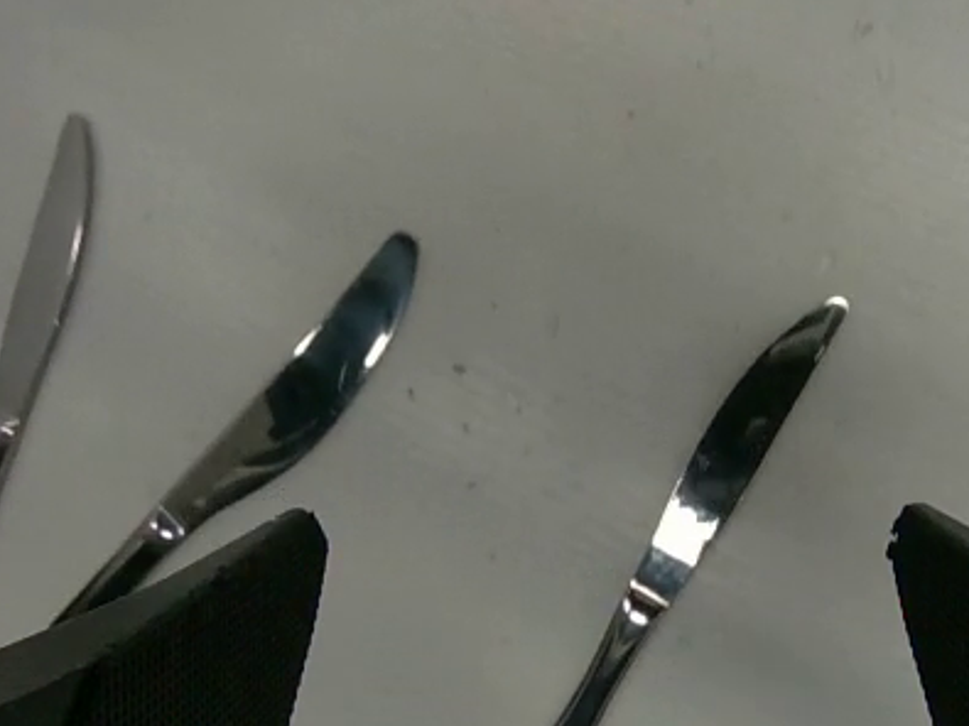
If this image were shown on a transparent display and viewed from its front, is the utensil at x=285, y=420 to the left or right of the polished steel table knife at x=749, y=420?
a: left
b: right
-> a
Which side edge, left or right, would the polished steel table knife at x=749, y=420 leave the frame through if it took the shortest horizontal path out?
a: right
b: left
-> a
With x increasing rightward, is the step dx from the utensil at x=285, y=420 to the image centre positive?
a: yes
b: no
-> a
